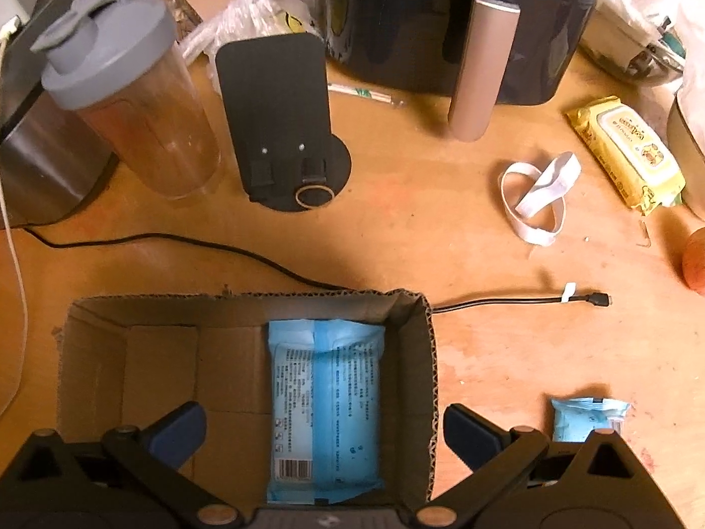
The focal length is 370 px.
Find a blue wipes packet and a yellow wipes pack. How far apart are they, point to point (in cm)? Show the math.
Blue wipes packet: pixel (323, 361), depth ≈ 24.6 cm
Yellow wipes pack: pixel (614, 141), depth ≈ 26.2 cm
Difference in the image plane ≈ 36.0 cm
Depth difference = 26.2 - 24.6 = 1.6 cm
Distance = √(difference in the image plane² + depth difference²) = √(36.0² + 1.6²) = 36.0 cm
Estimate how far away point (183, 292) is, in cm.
28.7
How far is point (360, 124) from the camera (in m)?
0.313
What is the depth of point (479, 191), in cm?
29.1
